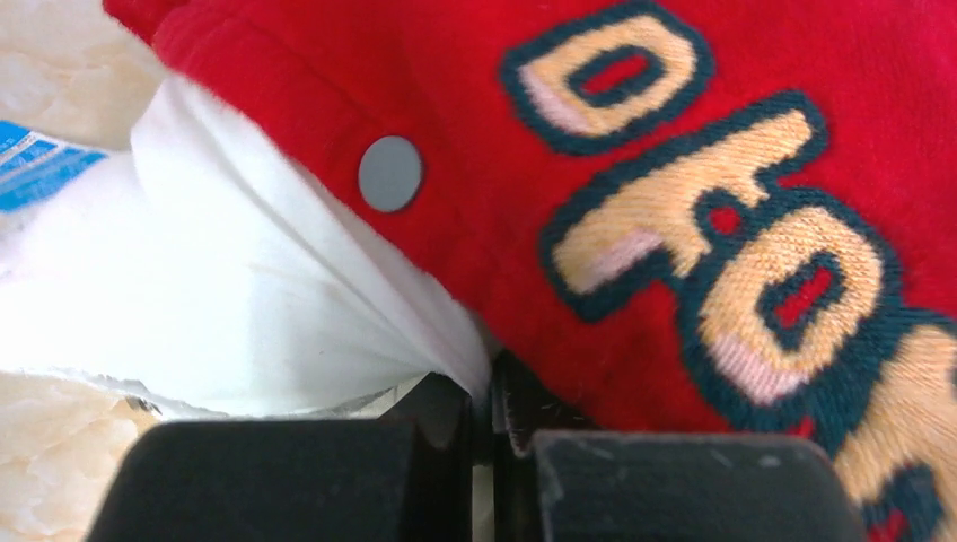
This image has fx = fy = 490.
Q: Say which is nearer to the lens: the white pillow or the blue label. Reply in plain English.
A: It's the white pillow.
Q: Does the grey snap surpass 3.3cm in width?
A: Nope.
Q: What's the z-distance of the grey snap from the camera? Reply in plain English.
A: About 10.8cm.
